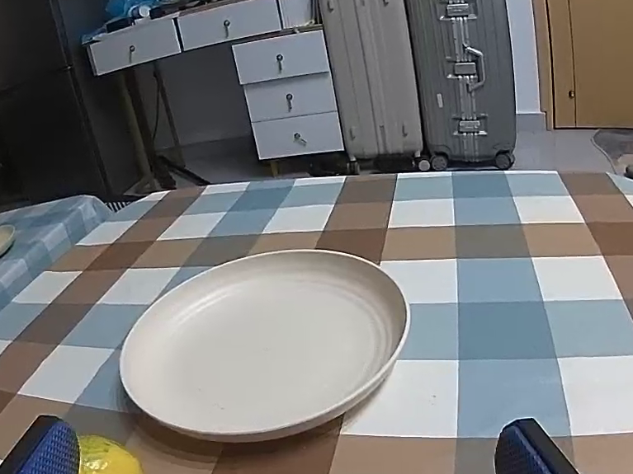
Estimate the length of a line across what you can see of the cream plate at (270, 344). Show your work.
Physical size ≈ 20.0 cm
Edge pixels: (123, 385), (407, 308)
Size in pixels = √((407 - 123)² + (385 - 308)²) = 294 px
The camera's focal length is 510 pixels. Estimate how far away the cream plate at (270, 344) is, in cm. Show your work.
Depth = focal length · physical size / size in pixels = 510 · 20.0 / 294 = 34.7 cm
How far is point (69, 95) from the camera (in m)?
2.134
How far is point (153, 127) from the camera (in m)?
2.650
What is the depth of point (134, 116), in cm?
242.3
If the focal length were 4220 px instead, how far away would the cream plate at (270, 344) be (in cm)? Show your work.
Depth = focal length · physical size / size in pixels = 4220 · 20.0 / 294 = 287.1 cm
